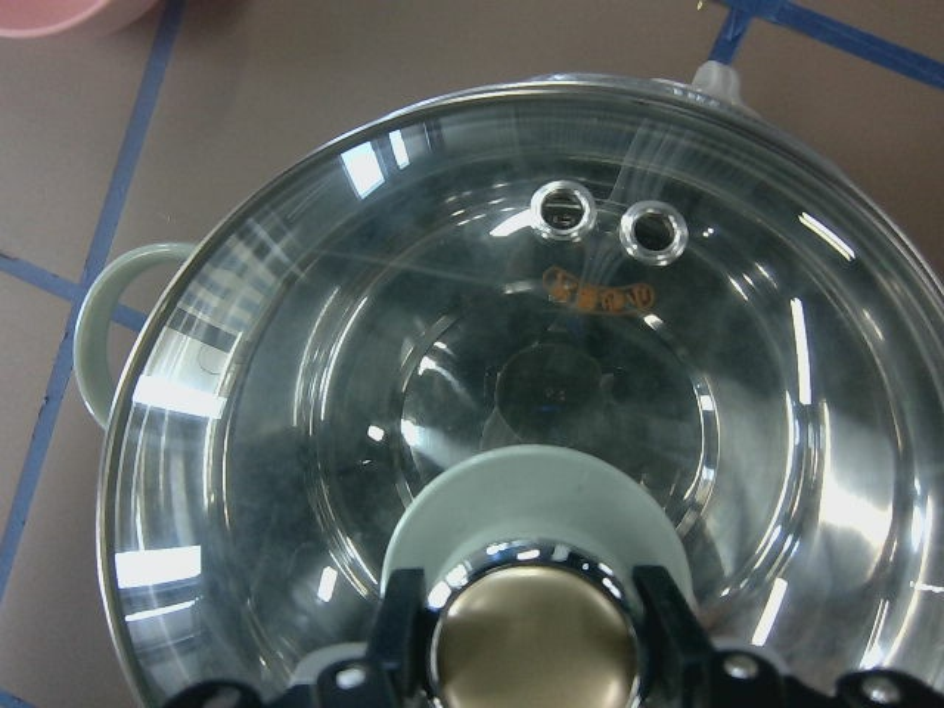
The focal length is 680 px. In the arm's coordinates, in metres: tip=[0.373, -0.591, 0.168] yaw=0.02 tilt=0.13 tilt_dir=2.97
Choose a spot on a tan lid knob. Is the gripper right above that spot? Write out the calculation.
Tan lid knob: at (539, 649)
Spot straight below the gripper: (527, 605)
Gap right in the image: about 0.004 m
Gap up in the image: about 0.004 m
Image right, in the arm's axes = (cos(yaw), sin(yaw)) = (cos(0.02), sin(0.02)) = (1.000, 0.020)
Image up, in the arm's axes = (-sin(yaw), cos(yaw)) = (-0.020, 1.000)
Move = gap right * image right + gap up * image up = 0.004 * (1.000, 0.020) + 0.004 * (-0.020, 1.000) = (0.004, 0.004) m
Target = tip + move = (0.373, -0.591) + (0.004, 0.004) = (0.377, -0.587) m
Distance to move = sqrt(0.004^2 + 0.004^2) = 0.006 m
Lined up (within 0.02 m)? 0.006 < 0.02, so yes
